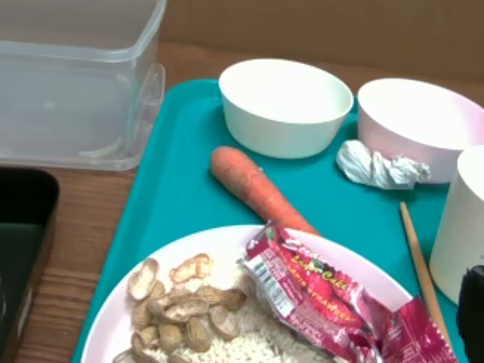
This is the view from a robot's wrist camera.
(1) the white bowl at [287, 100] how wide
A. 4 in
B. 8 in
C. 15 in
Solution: A. 4 in
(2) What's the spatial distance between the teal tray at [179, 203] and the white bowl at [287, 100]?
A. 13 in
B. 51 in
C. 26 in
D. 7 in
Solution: D. 7 in
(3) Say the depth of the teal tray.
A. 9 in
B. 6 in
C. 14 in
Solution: C. 14 in
